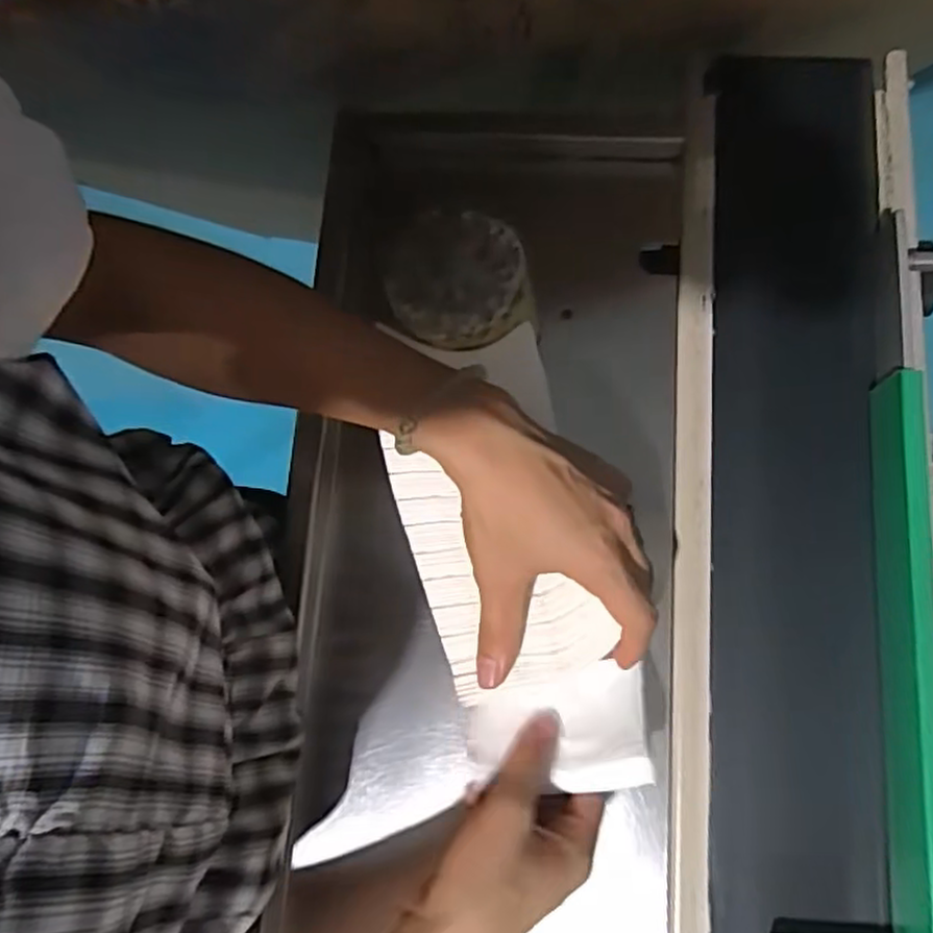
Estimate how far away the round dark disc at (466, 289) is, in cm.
42.8
